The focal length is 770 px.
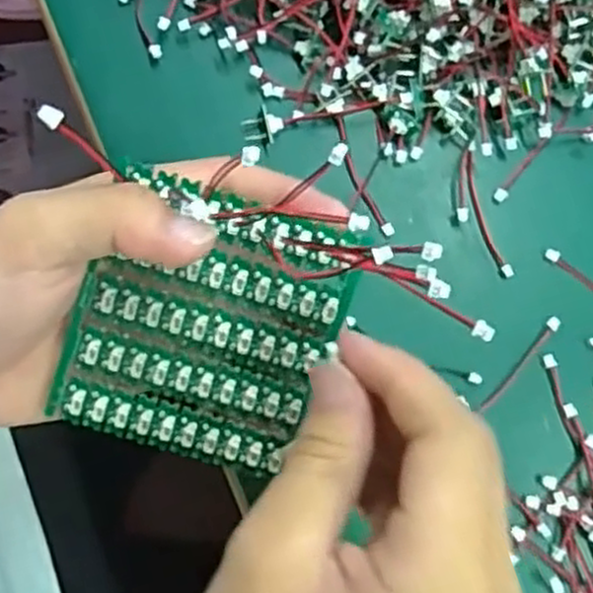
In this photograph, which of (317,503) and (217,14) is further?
(217,14)

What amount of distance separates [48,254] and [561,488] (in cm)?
20.6

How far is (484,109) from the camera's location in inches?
12.39

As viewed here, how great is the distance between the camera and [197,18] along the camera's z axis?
0.312 m

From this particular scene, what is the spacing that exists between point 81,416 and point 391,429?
103 millimetres

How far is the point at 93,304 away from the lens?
0.793 ft

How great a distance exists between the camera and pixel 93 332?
24.4cm

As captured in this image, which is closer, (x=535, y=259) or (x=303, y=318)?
(x=303, y=318)

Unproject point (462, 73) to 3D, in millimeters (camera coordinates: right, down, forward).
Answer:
(68, -91, 313)

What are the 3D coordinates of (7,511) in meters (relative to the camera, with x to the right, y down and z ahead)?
(-0.164, 0.122, 0.439)

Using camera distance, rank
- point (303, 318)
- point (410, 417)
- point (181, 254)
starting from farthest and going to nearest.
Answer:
point (303, 318) → point (181, 254) → point (410, 417)

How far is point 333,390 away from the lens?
209 mm

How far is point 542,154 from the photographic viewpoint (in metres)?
0.322

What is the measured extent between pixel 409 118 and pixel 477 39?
0.042 meters

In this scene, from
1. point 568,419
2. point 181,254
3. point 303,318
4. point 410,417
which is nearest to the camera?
point 410,417

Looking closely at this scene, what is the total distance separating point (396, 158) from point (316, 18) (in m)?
0.067

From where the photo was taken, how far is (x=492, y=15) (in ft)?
0.997

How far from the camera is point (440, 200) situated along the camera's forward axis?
0.315 metres

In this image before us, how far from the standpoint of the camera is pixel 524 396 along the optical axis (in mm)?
305

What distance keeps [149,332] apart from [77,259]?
37 mm

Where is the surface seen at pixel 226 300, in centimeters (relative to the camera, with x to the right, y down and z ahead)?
(-2.2, 0.1, 24.5)

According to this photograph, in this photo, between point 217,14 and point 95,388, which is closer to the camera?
point 95,388

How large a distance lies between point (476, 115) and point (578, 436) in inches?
5.18
